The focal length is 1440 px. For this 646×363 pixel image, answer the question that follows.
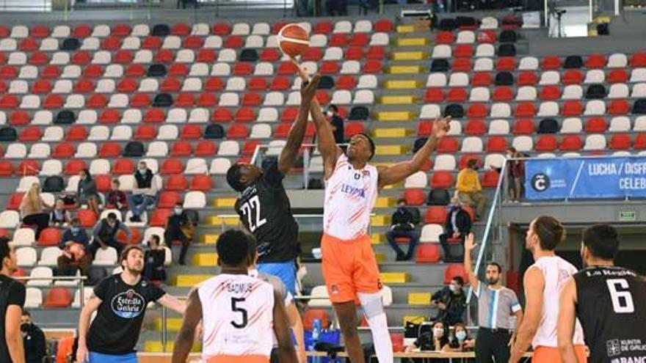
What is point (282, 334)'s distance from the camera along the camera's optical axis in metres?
9.54

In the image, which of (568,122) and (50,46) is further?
(50,46)

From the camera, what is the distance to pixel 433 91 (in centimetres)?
3194

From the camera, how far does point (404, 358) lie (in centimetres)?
2219

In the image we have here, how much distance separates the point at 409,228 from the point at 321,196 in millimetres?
1706

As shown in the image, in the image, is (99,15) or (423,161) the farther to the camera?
(99,15)

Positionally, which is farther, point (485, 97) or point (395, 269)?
point (485, 97)

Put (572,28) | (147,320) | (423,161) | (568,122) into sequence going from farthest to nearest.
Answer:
(572,28) → (568,122) → (147,320) → (423,161)

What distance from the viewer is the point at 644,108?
29.8 meters

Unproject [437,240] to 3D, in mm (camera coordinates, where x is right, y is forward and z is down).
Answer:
(2075, 26219, 1068)

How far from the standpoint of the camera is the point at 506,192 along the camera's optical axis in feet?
84.3

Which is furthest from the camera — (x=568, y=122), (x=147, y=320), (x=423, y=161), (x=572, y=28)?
(x=572, y=28)

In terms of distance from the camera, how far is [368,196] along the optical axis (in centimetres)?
1291

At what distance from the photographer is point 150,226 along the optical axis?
27.8m

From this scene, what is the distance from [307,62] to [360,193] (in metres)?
21.0

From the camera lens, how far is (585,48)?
109ft

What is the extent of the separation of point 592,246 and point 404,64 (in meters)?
24.2

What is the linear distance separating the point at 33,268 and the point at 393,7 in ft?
46.6

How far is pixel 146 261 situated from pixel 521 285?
6.84 meters

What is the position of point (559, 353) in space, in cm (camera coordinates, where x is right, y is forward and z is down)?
(181, 1107, 132)

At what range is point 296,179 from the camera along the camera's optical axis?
87.8ft

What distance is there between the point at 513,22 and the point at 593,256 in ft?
83.8

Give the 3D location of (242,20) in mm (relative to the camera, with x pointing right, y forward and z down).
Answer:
(-2083, 37375, -4185)
